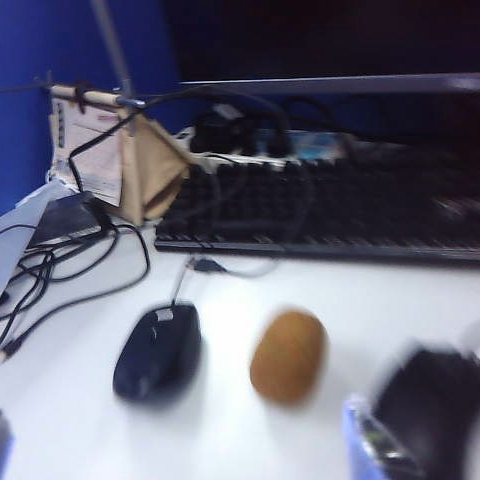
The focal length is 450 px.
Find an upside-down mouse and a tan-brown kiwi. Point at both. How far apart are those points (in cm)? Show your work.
Upside-down mouse: pixel (157, 350), depth ≈ 35.3 cm
Tan-brown kiwi: pixel (289, 354), depth ≈ 30.9 cm
Gap across the image ≈ 9.6 cm
Depth gap = 35.3 - 30.9 = 4.4 cm
Total distance = √(gap across the image² + depth gap²) = √(9.6² + 4.4²) = 10.6 cm
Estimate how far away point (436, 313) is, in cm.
37.2
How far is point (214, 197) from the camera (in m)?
0.512
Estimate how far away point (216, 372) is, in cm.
37.2
